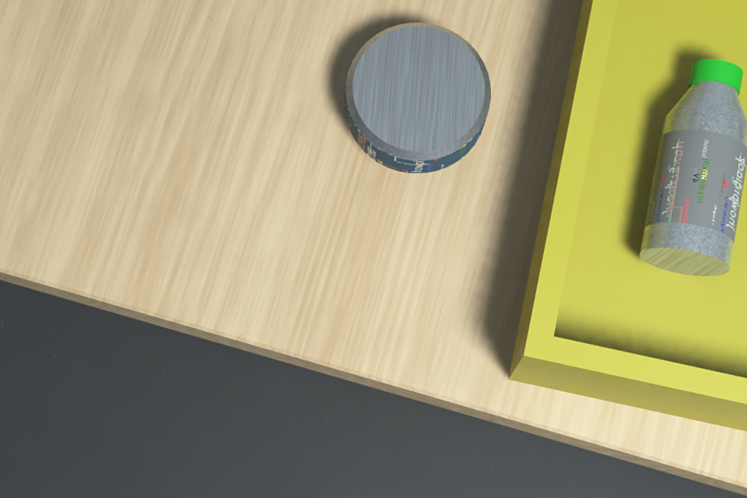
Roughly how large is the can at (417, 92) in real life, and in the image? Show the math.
Physical size ≈ 8.8 cm
Opposite edges: (417, 22), (417, 173)
Apparent size = 173 − 22 = 151 px
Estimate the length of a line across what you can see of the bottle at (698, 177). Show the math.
Physical size ≈ 12.6 cm
Opposite edges: (682, 273), (719, 60)
Apparent size = √((719 − 682)² + (273 − 60)²) = 216 px
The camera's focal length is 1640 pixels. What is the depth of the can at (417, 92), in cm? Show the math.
Depth = focal length × physical size / apparent size = 1640 × 8.8 / 151 = 95.6 cm
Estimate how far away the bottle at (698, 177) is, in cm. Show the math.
Depth = focal length × physical size / apparent size = 1640 × 12.6 / 216 = 95.7 cm
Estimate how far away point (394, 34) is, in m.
0.961
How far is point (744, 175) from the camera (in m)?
0.942
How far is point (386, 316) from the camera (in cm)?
95.5
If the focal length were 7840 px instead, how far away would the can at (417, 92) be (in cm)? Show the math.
Depth = focal length × physical size / apparent size = 7840 × 8.8 / 151 = 456.9 cm
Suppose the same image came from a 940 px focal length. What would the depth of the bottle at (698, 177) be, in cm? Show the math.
Depth = focal length × physical size / apparent size = 940 × 12.6 / 216 = 54.8 cm
